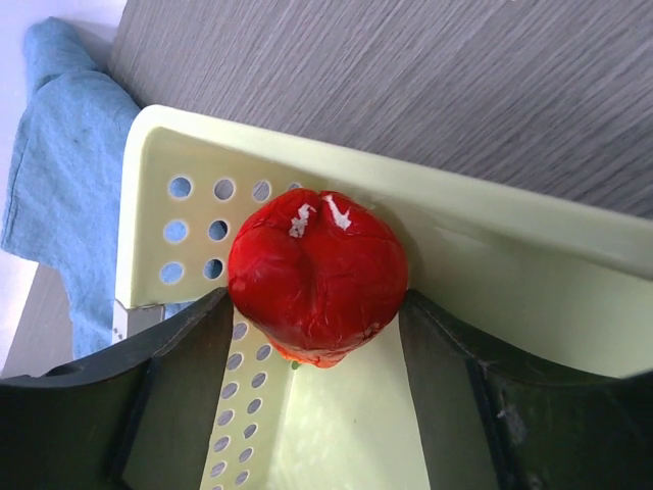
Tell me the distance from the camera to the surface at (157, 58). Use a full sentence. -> In camera coordinates, the surface at (157, 58) has a depth of 0.269 m.
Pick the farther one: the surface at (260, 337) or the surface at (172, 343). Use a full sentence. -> Seen from the camera, of the surface at (260, 337) and the surface at (172, 343) the further one is the surface at (260, 337).
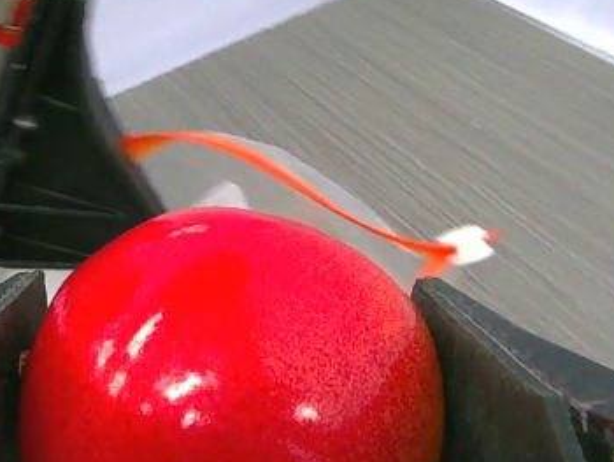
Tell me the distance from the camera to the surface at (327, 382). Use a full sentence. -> In camera coordinates, the surface at (327, 382) has a depth of 0.103 m.
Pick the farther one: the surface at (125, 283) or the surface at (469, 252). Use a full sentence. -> Seen from the camera, of the surface at (125, 283) and the surface at (469, 252) the further one is the surface at (469, 252).
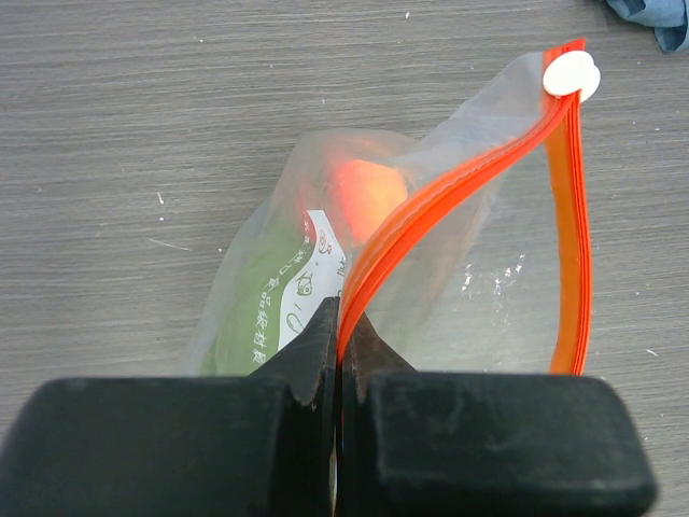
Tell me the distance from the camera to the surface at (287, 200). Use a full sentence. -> In camera coordinates, the surface at (287, 200) has a depth of 0.352 m.
